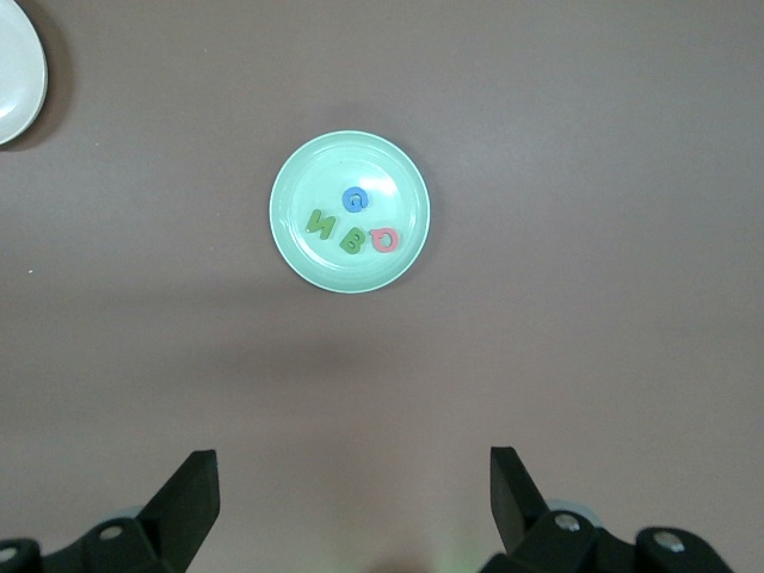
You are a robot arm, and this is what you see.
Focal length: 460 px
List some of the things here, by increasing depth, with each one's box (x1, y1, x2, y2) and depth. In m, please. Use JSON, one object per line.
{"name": "blue letter", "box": [343, 186, 369, 212], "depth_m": 0.587}
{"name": "mint green plate", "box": [270, 131, 430, 294], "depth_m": 0.589}
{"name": "green letter", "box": [307, 209, 335, 240], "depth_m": 0.591}
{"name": "pink letter", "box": [370, 228, 400, 253], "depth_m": 0.592}
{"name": "green letter", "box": [340, 227, 365, 254], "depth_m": 0.594}

